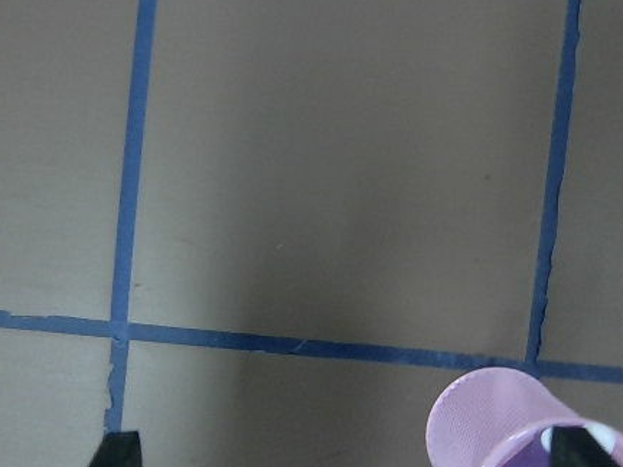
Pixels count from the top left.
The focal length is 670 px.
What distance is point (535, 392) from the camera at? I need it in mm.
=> Roughly 356 millimeters.
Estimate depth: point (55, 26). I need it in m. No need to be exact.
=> Roughly 0.37 meters.
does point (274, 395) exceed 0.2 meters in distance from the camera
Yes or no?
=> Yes.
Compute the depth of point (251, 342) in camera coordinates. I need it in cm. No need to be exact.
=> Roughly 39 centimeters.
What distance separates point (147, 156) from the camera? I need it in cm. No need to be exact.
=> Roughly 38 centimeters.
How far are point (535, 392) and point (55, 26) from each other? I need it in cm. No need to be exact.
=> Roughly 33 centimeters.
